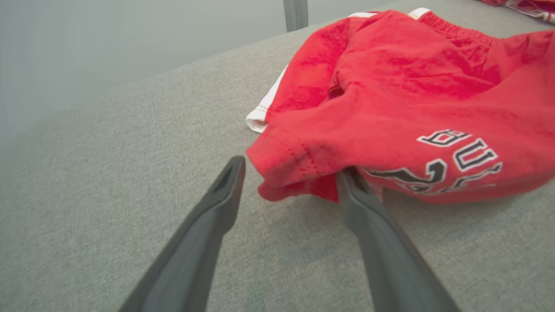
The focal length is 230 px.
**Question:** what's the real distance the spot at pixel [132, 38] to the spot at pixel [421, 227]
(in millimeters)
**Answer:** Close to 670 mm.

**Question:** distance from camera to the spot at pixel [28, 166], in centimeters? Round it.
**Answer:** 25 cm, roughly.

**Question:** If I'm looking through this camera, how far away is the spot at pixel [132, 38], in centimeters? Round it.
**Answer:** About 53 cm from the camera.

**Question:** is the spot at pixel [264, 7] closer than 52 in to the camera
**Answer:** yes

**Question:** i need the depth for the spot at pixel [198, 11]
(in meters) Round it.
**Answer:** It's 0.55 m away.

